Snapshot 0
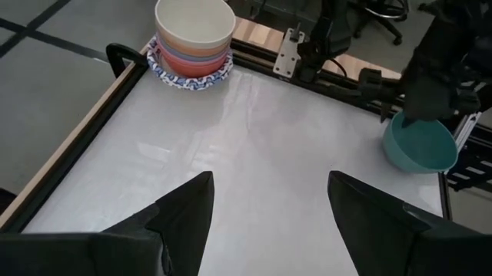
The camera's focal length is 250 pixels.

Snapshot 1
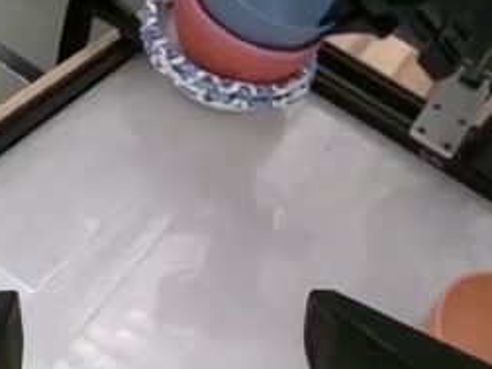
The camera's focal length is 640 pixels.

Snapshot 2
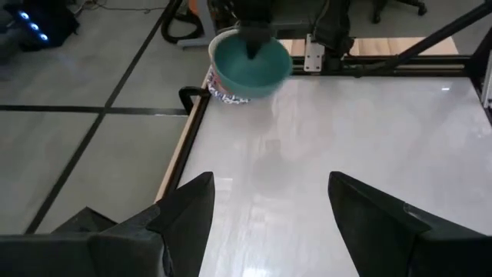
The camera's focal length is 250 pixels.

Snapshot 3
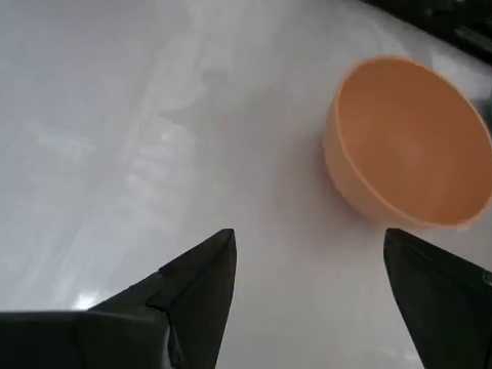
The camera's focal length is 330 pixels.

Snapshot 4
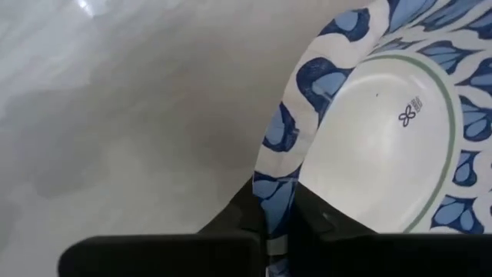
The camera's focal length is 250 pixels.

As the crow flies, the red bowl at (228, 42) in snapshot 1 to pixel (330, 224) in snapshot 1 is 0.198 m.
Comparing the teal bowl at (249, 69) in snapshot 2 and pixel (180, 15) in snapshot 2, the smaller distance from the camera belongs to the teal bowl at (249, 69) in snapshot 2.
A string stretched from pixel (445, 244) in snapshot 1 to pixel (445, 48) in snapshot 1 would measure 0.203 m.
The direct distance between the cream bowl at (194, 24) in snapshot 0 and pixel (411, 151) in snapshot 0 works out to 0.549 m.
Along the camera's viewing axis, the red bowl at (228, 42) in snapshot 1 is 0.595 m out.
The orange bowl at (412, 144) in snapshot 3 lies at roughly 0.297 m from the camera.
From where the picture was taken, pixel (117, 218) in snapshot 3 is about 0.235 m away.
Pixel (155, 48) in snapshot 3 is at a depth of 0.299 m.
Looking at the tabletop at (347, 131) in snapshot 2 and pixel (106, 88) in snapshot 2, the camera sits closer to the tabletop at (347, 131) in snapshot 2.
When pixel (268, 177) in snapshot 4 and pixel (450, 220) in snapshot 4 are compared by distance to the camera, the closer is pixel (268, 177) in snapshot 4.
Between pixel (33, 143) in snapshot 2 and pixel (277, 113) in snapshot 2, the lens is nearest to pixel (277, 113) in snapshot 2.
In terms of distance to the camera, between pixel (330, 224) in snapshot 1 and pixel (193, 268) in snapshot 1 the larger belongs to pixel (330, 224) in snapshot 1.
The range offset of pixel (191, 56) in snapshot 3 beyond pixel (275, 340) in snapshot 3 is 0.078 m.
